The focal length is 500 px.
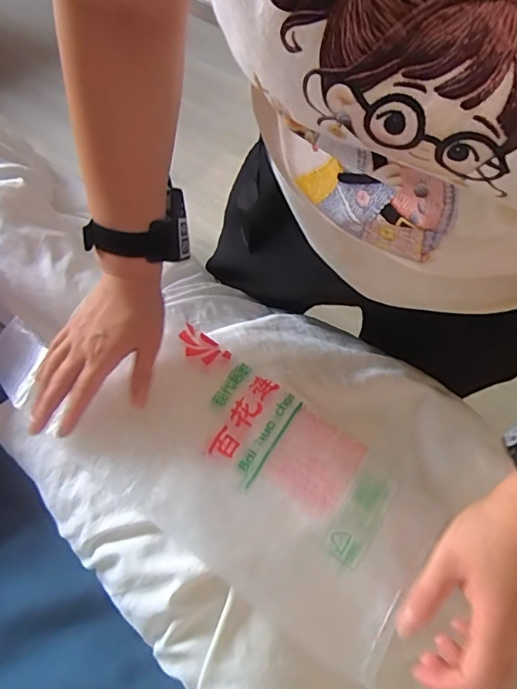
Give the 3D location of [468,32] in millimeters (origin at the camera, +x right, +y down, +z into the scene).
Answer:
(66, -99, 153)

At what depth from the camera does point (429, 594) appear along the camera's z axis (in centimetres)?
34.5

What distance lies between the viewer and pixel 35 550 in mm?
509

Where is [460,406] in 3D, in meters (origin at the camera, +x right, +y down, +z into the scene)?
(0.202, 0.061, 0.517)

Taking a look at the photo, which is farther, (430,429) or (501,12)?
(430,429)

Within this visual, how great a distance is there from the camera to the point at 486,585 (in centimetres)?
32.7

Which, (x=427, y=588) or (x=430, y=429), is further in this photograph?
(x=430, y=429)

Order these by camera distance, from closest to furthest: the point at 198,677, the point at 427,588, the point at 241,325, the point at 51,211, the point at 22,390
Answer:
the point at 427,588
the point at 198,677
the point at 22,390
the point at 241,325
the point at 51,211

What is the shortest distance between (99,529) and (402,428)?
0.295 meters

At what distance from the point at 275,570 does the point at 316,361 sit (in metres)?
0.193

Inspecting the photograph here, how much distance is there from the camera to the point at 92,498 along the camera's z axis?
0.438m

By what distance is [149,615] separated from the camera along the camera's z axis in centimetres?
40.8

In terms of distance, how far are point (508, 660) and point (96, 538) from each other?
0.307m

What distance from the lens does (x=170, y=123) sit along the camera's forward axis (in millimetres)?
385

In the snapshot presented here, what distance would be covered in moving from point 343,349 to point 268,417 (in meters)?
0.138

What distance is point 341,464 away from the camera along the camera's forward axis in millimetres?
422

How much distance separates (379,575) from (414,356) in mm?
432

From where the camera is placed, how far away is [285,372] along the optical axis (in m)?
0.479

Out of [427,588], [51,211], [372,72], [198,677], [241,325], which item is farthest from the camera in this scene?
[51,211]

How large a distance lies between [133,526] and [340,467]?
175 mm

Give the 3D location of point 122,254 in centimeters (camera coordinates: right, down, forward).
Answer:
(-11.4, -7.6, 41.3)

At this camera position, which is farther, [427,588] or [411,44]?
[427,588]

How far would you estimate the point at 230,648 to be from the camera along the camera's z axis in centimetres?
39.0
